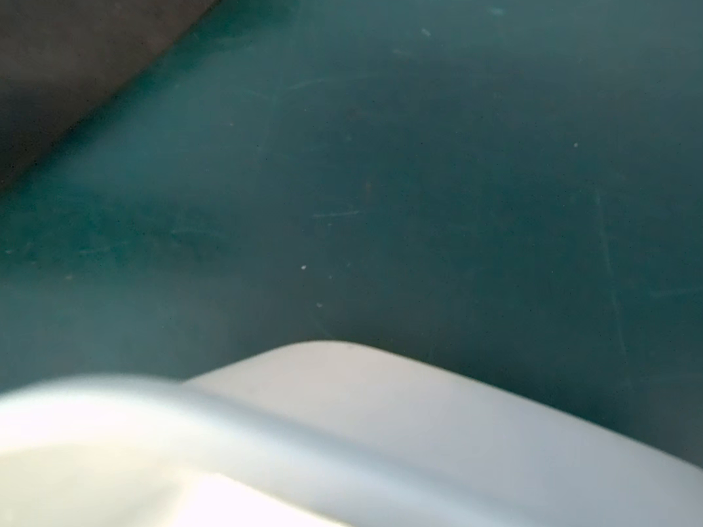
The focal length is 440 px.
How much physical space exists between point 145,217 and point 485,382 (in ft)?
0.324

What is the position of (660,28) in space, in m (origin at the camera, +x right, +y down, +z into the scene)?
(0.068, -0.048, 0.082)

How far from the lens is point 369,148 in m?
0.109

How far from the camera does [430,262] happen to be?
10.5cm

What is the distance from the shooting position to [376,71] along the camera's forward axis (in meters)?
0.107

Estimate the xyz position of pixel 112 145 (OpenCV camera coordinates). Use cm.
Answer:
(-6.2, -3.1, 13.6)

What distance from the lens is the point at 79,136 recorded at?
0.458 feet

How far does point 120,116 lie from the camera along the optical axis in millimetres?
134

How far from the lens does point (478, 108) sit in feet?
0.322

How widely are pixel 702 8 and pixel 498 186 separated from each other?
0.057 metres

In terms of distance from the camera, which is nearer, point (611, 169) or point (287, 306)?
point (611, 169)

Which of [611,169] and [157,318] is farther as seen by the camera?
[157,318]

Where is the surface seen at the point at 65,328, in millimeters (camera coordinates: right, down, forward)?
(-76, 16, 145)

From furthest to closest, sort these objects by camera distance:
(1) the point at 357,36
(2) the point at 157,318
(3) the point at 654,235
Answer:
1. (2) the point at 157,318
2. (1) the point at 357,36
3. (3) the point at 654,235

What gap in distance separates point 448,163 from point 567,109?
0.030m

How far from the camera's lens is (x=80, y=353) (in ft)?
0.471

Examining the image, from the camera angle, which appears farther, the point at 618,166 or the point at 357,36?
the point at 357,36

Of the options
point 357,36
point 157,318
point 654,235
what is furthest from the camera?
point 157,318

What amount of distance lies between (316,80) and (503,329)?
0.073m

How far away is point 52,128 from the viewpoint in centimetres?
13.4

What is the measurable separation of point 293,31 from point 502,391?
0.097 metres

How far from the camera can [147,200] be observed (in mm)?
133

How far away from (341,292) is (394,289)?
0.014m
